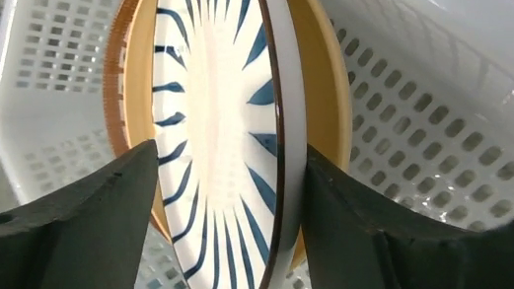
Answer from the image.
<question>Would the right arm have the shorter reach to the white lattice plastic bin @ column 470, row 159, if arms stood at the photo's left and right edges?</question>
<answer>yes</answer>
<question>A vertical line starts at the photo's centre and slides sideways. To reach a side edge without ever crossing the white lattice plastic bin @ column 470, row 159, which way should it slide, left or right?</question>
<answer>left</answer>
